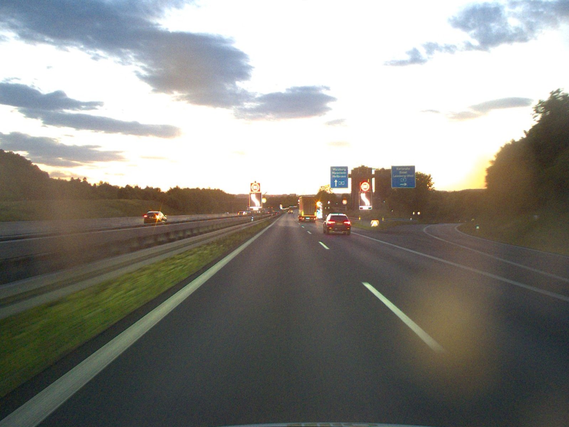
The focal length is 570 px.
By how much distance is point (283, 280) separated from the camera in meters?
12.8

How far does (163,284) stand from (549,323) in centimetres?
737

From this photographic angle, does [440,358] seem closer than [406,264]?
Yes

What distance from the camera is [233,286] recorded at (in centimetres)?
1193

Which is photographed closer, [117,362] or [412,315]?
[117,362]

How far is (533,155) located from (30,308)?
54.4 metres

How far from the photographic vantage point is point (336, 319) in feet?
27.2

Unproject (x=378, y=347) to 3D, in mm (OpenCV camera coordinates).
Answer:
(1078, 1460, 6562)

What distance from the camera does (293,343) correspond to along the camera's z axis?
676 cm

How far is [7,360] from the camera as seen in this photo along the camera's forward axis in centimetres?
570

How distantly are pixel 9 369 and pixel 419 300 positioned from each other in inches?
263

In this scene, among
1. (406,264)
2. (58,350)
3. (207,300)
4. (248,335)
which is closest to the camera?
(58,350)

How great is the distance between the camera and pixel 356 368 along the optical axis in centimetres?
565

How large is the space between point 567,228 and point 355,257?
2275 cm

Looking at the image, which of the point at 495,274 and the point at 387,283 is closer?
the point at 387,283

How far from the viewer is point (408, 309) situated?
9048mm

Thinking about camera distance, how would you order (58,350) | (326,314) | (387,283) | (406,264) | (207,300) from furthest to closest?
(406,264), (387,283), (207,300), (326,314), (58,350)

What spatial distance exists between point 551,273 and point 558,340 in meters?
9.07

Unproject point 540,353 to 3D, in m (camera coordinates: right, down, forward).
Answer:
(2.85, 1.48, 6.32)

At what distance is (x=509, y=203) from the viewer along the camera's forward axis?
65.5 meters

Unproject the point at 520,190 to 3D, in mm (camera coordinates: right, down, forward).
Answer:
(22958, -2113, 55135)

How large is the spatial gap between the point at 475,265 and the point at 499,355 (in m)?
11.8

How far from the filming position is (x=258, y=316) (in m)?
8.44
